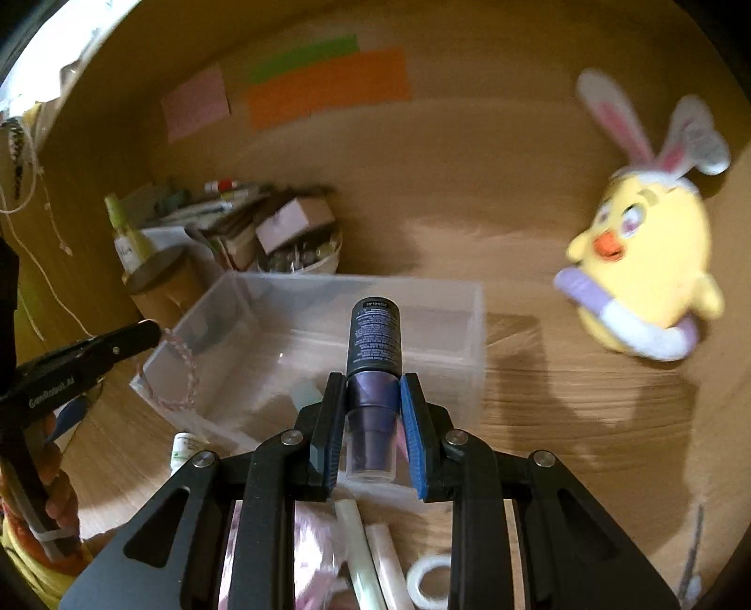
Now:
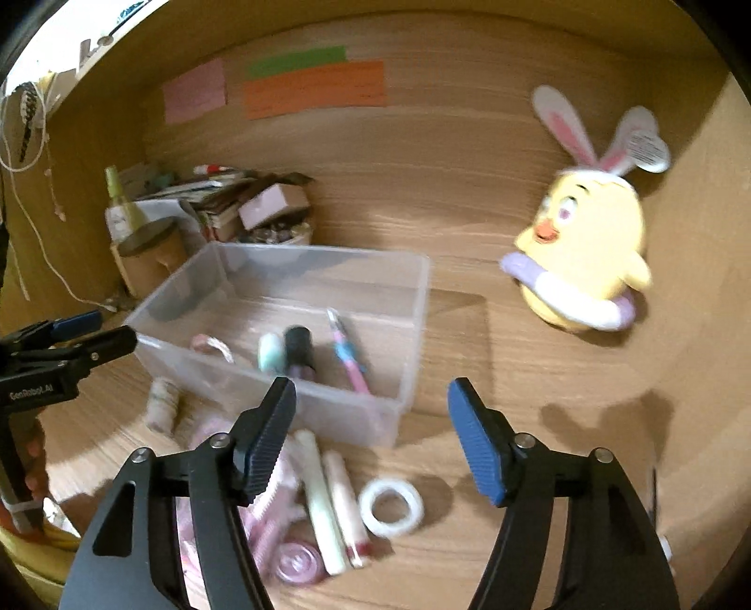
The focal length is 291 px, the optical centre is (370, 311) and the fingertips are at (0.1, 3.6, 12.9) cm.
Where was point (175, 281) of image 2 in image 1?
[189, 321]
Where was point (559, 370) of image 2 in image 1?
[618, 405]
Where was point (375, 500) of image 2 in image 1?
[423, 571]
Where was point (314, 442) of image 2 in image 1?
[356, 511]
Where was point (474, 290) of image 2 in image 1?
[525, 311]
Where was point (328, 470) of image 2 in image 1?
[373, 542]
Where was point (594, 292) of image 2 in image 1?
[661, 317]
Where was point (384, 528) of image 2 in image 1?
[431, 604]
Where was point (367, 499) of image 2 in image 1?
[415, 572]
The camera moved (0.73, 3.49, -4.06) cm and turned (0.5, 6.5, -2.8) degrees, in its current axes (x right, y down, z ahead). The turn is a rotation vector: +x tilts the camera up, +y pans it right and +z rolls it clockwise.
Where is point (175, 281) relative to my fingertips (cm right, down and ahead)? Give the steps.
In image 1: (189, 321)
Lens distortion: too large to triangulate
Estimated depth ≈ 25.9 cm
Right of the camera ≈ -20.8 cm
Down from the camera ≈ -3.2 cm
Offset = (right, down, depth) − fingertips = (-20.8, -3.2, 25.9) − (0.1, 3.6, 12.9) = (-20.9, -6.8, 13.0) cm
Between the fingers? no
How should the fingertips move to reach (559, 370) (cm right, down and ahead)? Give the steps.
In image 1: (618, 405)
Lens distortion: too large to triangulate
Estimated depth ≈ 24.2 cm
Right of the camera ≈ 18.9 cm
Down from the camera ≈ 5.9 cm
Offset = (right, down, depth) − fingertips = (18.9, 5.9, 24.2) − (0.1, 3.6, 12.9) = (18.8, 2.3, 11.3) cm
Between the fingers? no
